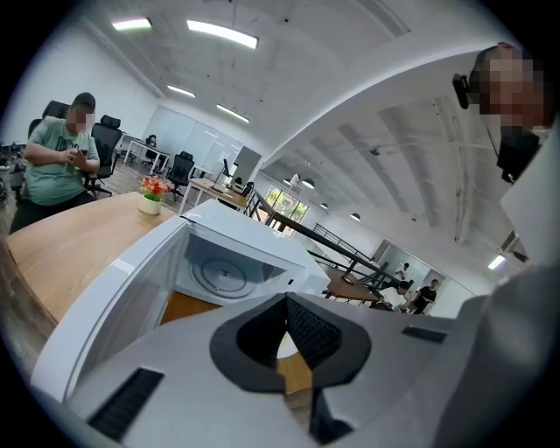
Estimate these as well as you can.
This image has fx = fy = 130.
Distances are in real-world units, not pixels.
From the spot at pixel [364, 240] to the spot at pixel [400, 202] it is 2.23 metres.
Looking at the spot at pixel [364, 240] and the spot at pixel [237, 198], the one further back is the spot at pixel [364, 240].
Judging by eye, the spot at pixel [274, 213] is 1.28 metres from the camera.
In this image, the depth of the spot at pixel [287, 102] is roughly 2.69 metres.
The real-world distance between the spot at pixel [214, 175] and the spot at pixel [296, 157] is approximately 3.43 metres.
The z-distance from the camera to the spot at pixel [400, 202] is 3.82 metres.
Going straight from the spot at pixel [237, 198] to the spot at pixel [274, 213] covers 1.41 metres.
